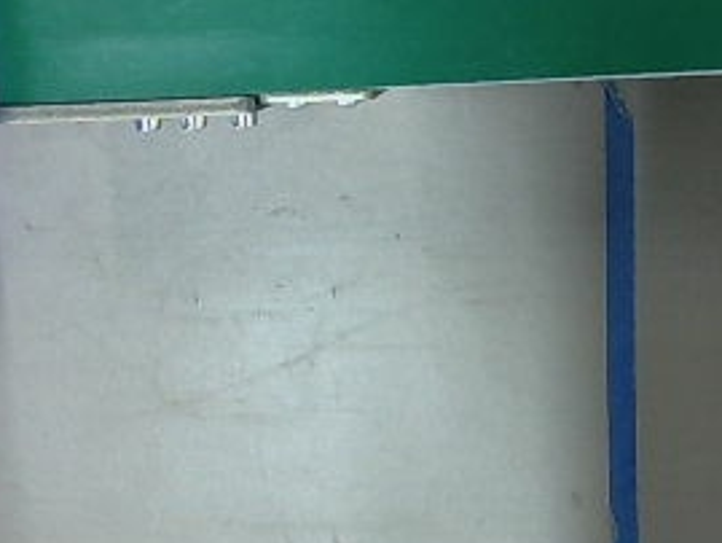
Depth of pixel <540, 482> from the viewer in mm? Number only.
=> 450
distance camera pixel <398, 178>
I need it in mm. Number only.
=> 432
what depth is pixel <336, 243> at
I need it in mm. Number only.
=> 440
